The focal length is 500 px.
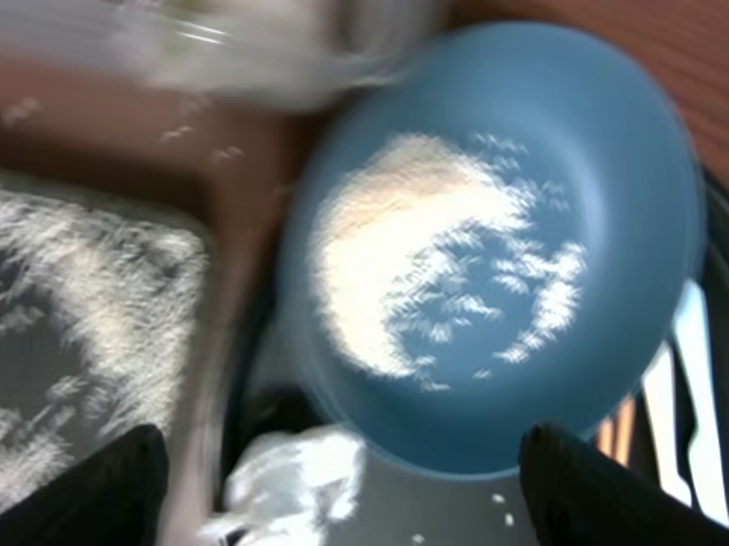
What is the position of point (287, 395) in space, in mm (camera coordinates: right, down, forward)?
(-40, 64, 255)

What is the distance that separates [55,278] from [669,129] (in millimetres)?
299

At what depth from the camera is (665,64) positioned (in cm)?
30.4

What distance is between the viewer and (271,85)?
0.244 m

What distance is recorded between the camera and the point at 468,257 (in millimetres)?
262

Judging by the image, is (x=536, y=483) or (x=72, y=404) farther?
(x=72, y=404)

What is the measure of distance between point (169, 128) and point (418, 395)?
0.187m

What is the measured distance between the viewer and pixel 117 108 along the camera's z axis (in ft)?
0.745

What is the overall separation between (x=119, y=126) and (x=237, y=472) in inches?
6.78

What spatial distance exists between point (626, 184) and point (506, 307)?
89 millimetres

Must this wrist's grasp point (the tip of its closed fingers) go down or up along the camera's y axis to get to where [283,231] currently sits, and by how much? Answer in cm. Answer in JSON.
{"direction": "up", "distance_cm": 5.5}

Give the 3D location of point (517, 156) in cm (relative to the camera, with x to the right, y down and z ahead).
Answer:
(7.9, -6.0, 25.8)

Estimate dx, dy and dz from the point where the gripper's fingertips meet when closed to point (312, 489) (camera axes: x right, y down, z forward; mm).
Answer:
(-20, 68, 136)

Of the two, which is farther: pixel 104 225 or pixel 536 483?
pixel 104 225

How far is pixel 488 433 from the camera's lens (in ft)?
0.867

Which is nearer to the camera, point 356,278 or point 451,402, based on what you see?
point 356,278

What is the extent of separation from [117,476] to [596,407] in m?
0.244

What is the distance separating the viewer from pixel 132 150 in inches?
9.06

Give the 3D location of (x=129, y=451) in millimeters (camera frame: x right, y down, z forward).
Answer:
(-40, 31, 82)

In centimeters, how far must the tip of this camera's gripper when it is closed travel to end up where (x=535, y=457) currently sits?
3.7

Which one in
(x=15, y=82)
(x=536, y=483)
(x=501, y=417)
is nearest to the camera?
(x=536, y=483)

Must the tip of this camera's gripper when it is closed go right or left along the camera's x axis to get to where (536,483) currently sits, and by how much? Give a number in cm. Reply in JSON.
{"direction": "right", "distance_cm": 3.7}

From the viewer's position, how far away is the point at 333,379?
0.234 metres

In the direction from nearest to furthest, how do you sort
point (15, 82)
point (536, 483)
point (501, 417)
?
point (536, 483) < point (15, 82) < point (501, 417)

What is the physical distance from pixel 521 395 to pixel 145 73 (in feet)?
0.844

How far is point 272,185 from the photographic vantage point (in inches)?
9.79

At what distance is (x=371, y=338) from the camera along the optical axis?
0.254 m
